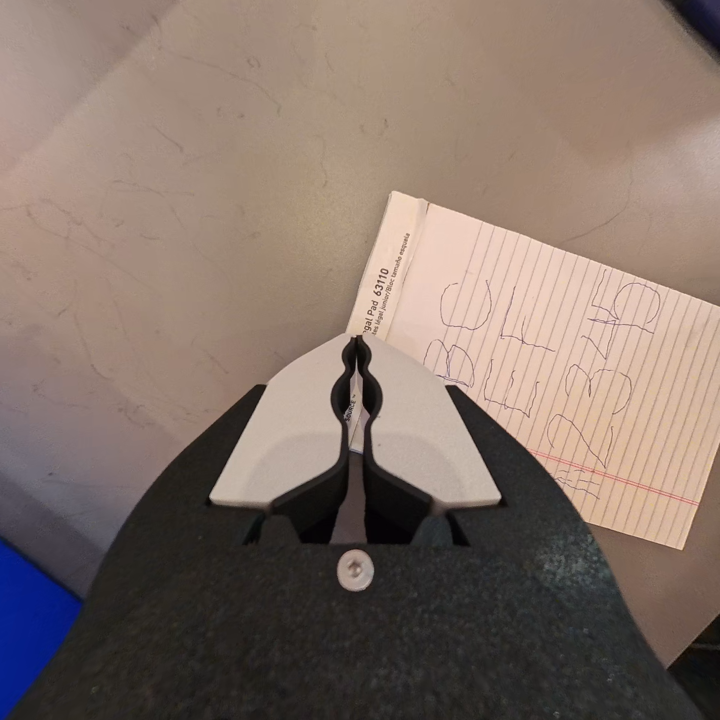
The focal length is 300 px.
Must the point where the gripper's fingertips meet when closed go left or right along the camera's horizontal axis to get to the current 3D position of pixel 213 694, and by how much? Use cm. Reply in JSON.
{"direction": "left", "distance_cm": 1.7}

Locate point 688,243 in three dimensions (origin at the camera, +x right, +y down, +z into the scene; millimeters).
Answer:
(173, -61, 159)

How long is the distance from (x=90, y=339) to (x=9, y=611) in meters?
0.12

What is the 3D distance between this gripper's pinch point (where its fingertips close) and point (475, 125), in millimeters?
123

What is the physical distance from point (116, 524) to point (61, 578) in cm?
3.6

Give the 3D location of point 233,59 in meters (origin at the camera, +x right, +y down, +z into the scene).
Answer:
(-0.060, -0.143, 0.143)

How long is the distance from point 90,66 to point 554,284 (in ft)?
0.80

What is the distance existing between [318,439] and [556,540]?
0.175ft

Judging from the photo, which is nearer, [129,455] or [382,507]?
[382,507]

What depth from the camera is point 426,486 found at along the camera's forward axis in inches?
2.59

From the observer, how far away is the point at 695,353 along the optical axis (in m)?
0.16

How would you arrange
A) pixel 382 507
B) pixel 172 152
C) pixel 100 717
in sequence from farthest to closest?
pixel 172 152 → pixel 382 507 → pixel 100 717

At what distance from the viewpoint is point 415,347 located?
0.500ft

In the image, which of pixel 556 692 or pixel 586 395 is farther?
pixel 586 395

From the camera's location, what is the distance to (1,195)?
0.14 meters

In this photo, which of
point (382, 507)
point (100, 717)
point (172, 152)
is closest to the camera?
point (100, 717)

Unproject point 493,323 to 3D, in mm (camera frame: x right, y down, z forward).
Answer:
(68, -19, 154)

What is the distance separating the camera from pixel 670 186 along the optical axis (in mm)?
157

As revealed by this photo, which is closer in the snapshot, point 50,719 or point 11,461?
point 50,719

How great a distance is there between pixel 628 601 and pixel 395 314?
20.0 cm

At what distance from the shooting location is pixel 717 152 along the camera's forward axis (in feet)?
0.52

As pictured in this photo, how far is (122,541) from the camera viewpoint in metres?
0.06

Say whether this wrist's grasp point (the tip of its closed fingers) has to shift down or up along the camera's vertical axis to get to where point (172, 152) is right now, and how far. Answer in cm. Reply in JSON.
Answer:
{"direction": "up", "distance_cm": 8.9}

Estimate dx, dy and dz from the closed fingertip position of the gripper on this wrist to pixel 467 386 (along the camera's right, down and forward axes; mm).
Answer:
(56, 23, 11)

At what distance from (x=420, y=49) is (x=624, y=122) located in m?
0.11

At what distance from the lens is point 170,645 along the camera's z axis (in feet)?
0.14

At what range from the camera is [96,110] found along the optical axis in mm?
140
